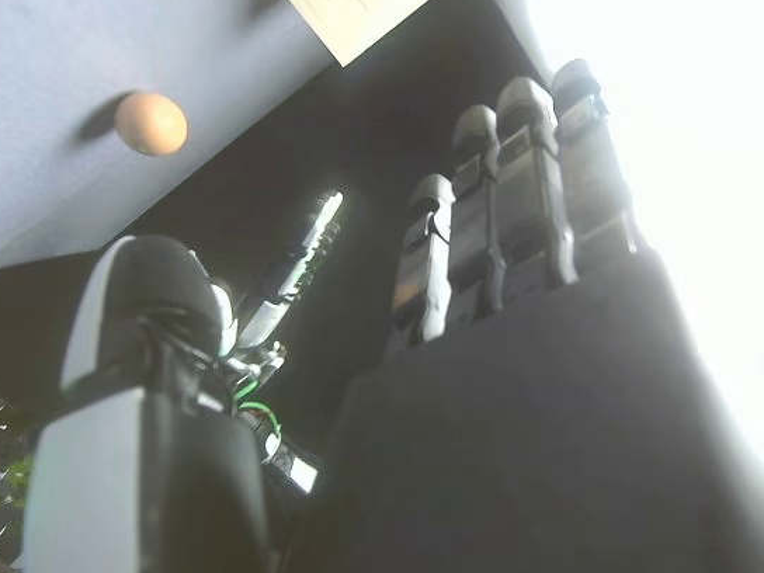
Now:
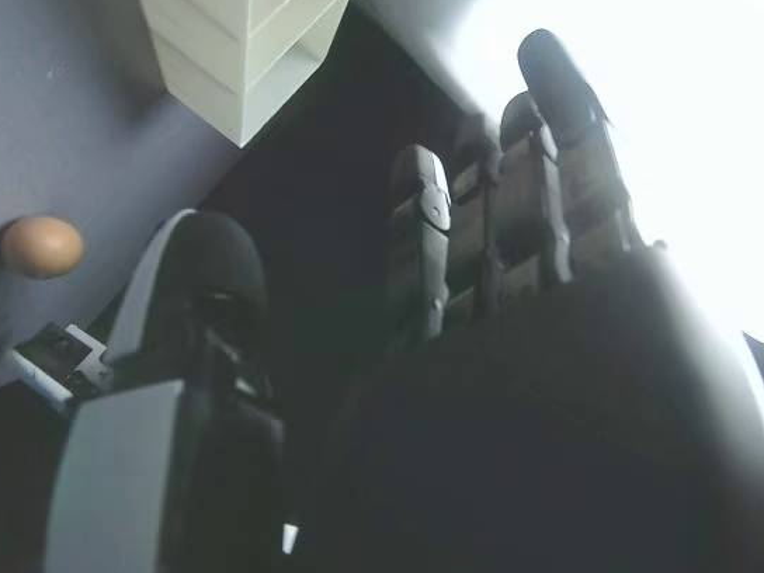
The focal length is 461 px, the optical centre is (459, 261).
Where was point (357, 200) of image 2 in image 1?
[415, 144]
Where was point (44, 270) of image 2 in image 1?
[152, 146]
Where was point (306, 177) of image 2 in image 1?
[369, 112]
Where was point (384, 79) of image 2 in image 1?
[466, 26]
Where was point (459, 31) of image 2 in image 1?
out of view
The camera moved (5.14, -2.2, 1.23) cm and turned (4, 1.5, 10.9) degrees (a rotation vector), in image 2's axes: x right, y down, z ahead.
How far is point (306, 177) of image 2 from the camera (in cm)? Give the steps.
In image 1: (369, 112)
Lens distortion: small
With the camera's turn undone = (369, 112) rotated by (-4, -1.5, -10.9) degrees = (335, 166)
Shift in x = 335 − 306 = 29 px
Pixels from centre = 335 − 459 = -124 px
Depth = (focal length × move right − pixels from centre × move ahead) / shift = (461 × 5.14 − (-124) × 1.23) / 29 = (2369.54 − (-152.52)) / 29 = 2522.06 / 29 = 87.0 cm
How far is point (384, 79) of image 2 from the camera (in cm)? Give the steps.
In image 1: (466, 26)
Lens distortion: small
With the camera's turn undone = (466, 26) rotated by (-4, -1.5, -10.9) degrees = (414, 69)
Shift in x = 414 − 384 = 30 px
Pixels from centre = 414 − 459 = -45 px
Depth = (focal length × move right − pixels from centre × move ahead) / shift = (461 × 5.14 − (-45) × 1.23) / 30 = (2369.54 − (-55.35)) / 30 = 2424.89 / 30 = 80.8 cm
